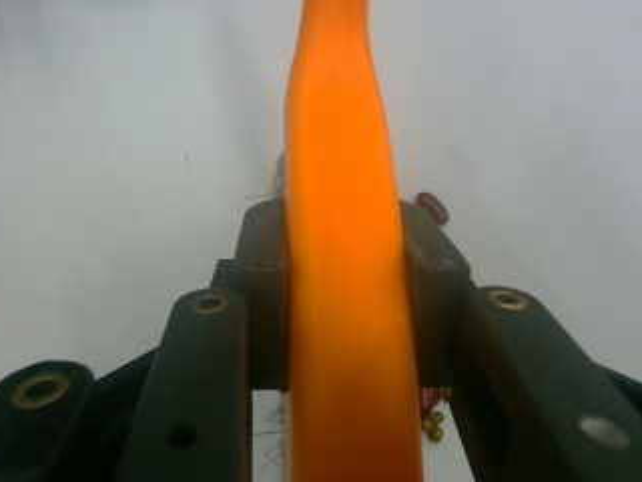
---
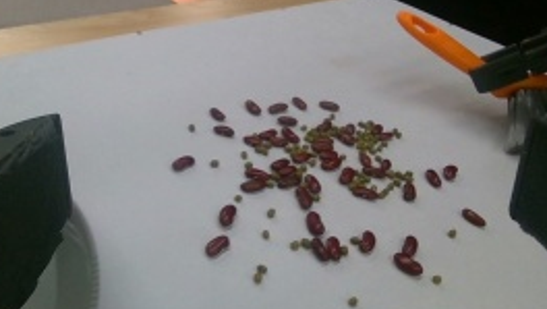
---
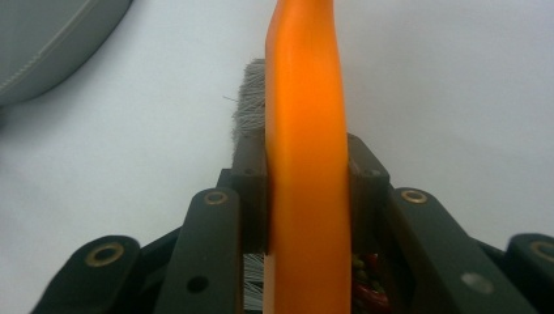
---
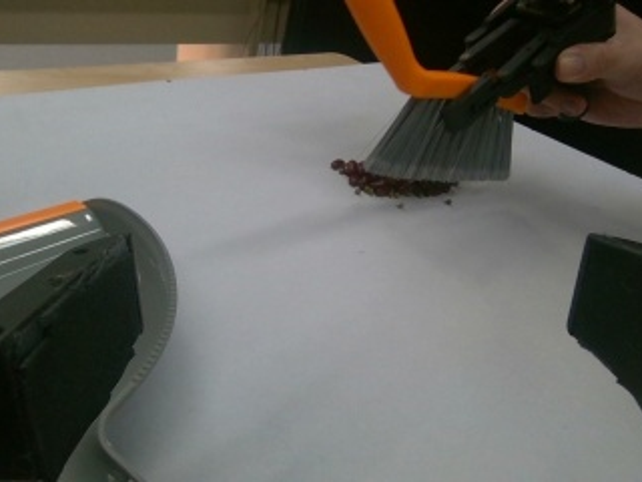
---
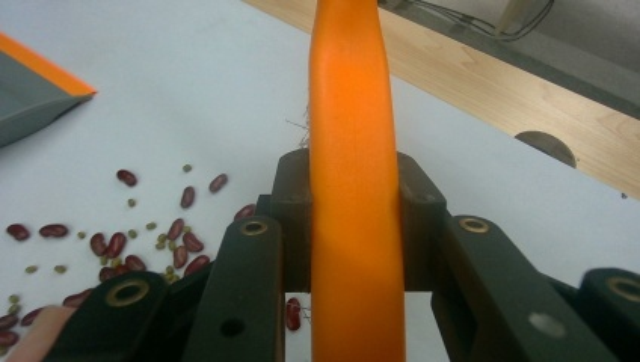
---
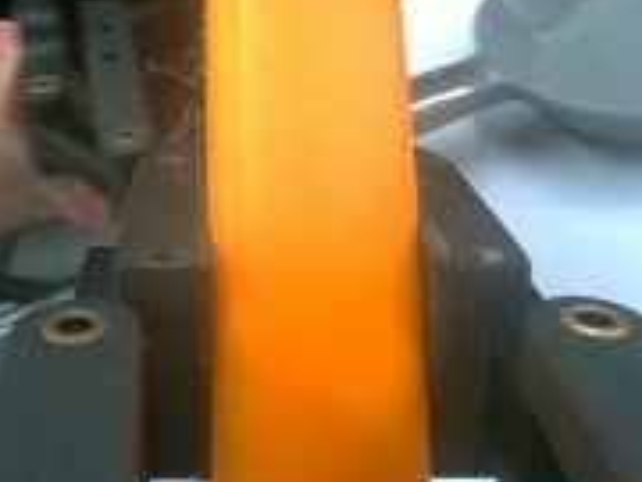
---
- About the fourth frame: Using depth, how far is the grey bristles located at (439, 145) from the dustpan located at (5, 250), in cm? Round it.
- 28 centimeters
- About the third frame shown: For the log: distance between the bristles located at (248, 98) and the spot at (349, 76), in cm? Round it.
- 5 centimeters
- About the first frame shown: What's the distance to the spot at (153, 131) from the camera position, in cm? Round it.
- 21 centimeters
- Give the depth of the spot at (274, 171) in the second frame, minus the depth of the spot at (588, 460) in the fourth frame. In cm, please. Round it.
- 10 centimeters
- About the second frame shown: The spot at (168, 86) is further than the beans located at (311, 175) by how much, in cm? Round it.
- 7 centimeters
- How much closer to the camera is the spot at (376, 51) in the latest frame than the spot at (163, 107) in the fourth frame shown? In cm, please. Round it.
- 29 centimeters
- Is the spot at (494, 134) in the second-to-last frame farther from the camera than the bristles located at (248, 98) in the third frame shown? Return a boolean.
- True
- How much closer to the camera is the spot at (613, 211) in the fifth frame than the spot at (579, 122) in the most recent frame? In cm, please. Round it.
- 11 centimeters
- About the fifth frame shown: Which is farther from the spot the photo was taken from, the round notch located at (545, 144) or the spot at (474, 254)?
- The round notch located at (545, 144)
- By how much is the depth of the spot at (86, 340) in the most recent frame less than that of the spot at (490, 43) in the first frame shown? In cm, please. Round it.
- 15 centimeters
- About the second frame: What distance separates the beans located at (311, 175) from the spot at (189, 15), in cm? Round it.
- 33 centimeters
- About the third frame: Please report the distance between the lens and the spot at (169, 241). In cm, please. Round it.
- 7 centimeters
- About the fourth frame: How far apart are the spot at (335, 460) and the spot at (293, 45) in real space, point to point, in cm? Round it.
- 160 centimeters
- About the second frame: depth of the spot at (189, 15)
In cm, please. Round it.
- 53 centimeters
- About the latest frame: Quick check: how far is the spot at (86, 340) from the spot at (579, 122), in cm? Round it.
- 28 centimeters
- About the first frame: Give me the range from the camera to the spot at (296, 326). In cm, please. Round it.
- 8 centimeters
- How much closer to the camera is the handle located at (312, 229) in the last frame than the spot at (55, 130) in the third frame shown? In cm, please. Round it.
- 10 centimeters
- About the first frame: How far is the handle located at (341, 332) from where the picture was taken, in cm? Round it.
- 7 centimeters
